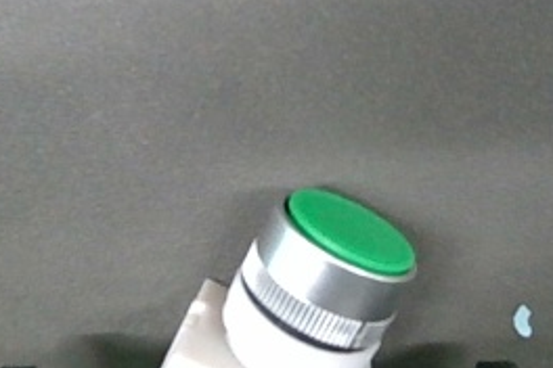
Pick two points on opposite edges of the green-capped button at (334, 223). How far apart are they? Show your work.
True size: about 2.4 cm
Edge pixels: (287, 200), (413, 263)
Apparent size = sqrt((413 - 287)^2 + (263 - 200)^2) = 141 px
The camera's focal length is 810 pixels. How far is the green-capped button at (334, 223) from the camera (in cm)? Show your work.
Depth = focal length * true size / apparent size = 810 * 2.4 / 141 = 13.8 cm
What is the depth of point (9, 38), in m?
0.149
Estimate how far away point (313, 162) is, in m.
0.151
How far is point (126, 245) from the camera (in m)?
0.158
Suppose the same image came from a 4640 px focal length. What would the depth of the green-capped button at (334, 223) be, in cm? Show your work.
Depth = focal length * true size / apparent size = 4640 * 2.4 / 141 = 79.0 cm
